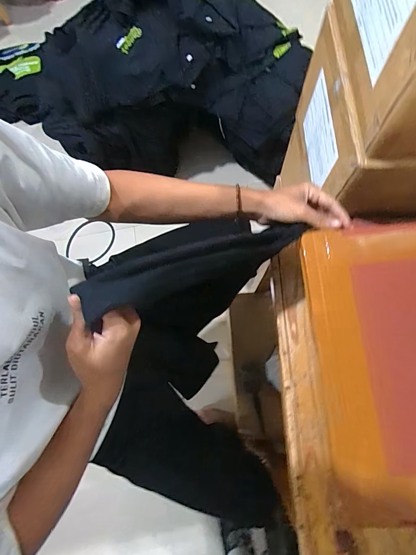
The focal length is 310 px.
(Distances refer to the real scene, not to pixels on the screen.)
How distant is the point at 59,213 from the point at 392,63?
1.474ft

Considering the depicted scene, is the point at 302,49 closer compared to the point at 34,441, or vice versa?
the point at 34,441

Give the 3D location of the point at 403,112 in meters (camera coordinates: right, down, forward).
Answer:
(0.243, -0.205, 0.382)

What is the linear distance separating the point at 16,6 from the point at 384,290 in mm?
2305

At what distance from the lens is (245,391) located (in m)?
0.897

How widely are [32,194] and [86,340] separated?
6.74 inches

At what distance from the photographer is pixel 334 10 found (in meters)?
0.546

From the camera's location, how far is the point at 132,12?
35.47 inches

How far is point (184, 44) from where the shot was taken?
2.973ft

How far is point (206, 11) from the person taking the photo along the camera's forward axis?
92.2 centimetres

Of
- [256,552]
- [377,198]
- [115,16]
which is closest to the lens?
[377,198]

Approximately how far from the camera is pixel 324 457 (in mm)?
496

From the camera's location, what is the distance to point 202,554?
104.1 cm

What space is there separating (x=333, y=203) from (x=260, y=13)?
95.9 cm

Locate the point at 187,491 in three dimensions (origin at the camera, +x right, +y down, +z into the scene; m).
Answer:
(-0.039, 0.405, 0.586)

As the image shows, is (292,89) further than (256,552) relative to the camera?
Yes

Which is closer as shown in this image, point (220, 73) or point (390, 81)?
point (390, 81)

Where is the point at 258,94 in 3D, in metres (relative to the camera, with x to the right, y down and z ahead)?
(0.163, -0.590, 0.994)

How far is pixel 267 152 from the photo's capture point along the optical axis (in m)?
1.120

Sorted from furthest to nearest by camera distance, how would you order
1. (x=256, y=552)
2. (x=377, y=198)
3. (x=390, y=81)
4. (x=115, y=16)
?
(x=115, y=16) → (x=256, y=552) → (x=377, y=198) → (x=390, y=81)

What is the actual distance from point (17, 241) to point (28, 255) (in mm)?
20

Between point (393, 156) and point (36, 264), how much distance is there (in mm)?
505

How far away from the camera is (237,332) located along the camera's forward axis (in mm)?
970
